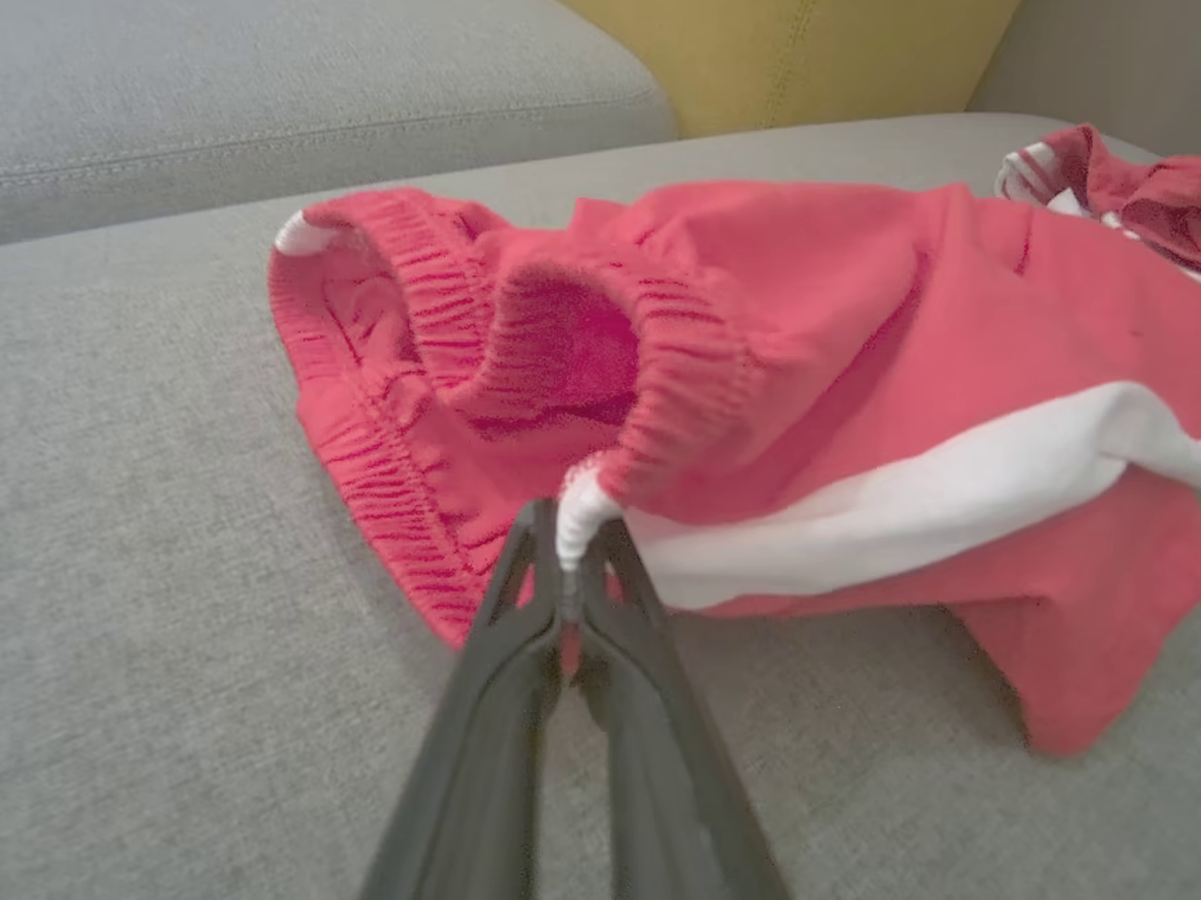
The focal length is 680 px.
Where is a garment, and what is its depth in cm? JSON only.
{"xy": [870, 333], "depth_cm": 13.9}
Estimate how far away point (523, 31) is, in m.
0.51
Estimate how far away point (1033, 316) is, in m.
0.15
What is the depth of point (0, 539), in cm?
14.4
